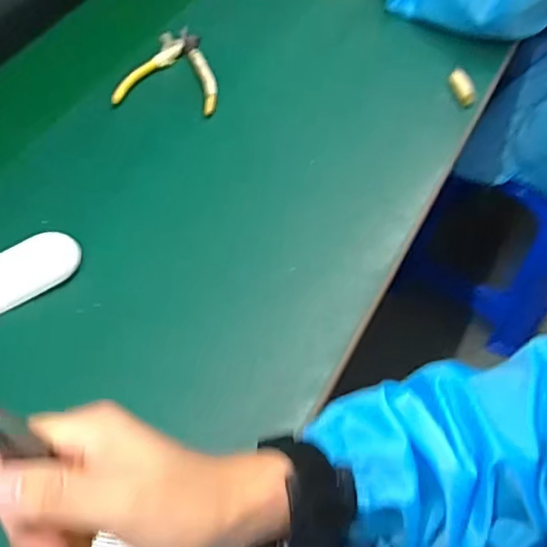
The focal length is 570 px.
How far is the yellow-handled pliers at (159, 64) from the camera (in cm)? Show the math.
Edge pixels: (111, 94), (218, 94)
True size across the view ≈ 12.1 cm
Apparent size = 218 - 111 = 107 px
Distance from the camera = focal length * true size / apparent size = 570 * 12.1 / 107 = 64.5 cm
